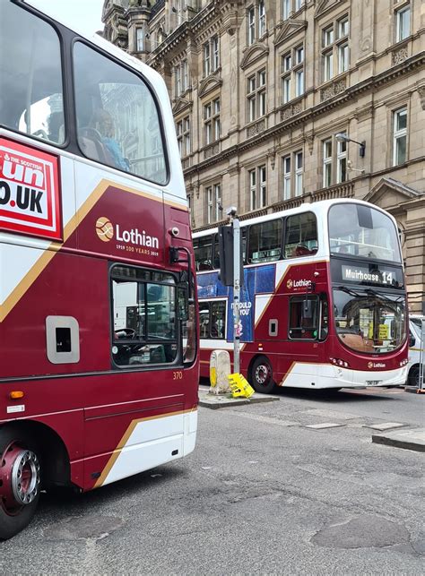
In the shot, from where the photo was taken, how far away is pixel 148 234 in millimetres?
5805

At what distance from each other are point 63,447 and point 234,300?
7.76m

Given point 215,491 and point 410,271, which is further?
point 410,271

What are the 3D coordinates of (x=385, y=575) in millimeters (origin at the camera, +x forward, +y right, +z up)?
(3787, 1141, -1903)

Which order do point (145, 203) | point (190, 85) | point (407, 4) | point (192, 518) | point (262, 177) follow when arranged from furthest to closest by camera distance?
point (190, 85) → point (262, 177) → point (407, 4) → point (145, 203) → point (192, 518)

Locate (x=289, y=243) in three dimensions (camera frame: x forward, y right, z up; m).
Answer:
(13.95, 1.87, 1.09)

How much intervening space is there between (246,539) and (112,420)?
158 cm

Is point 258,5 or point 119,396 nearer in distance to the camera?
point 119,396

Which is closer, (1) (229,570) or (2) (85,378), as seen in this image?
(1) (229,570)

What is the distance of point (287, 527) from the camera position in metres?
4.68

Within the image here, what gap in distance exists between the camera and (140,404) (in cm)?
553

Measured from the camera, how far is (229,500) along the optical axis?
5410 mm

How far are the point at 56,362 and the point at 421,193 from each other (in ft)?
67.5

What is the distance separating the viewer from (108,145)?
546 centimetres

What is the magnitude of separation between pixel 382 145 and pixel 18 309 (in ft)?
74.1

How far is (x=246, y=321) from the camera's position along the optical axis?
1522 cm

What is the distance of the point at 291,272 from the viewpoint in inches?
540

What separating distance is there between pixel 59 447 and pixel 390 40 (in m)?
24.0

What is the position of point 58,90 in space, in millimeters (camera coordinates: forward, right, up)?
(4957, -1331, 1707)

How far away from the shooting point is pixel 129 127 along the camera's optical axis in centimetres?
582

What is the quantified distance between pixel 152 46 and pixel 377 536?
45595mm

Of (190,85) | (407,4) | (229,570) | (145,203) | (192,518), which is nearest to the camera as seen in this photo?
(229,570)

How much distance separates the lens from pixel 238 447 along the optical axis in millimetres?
7816
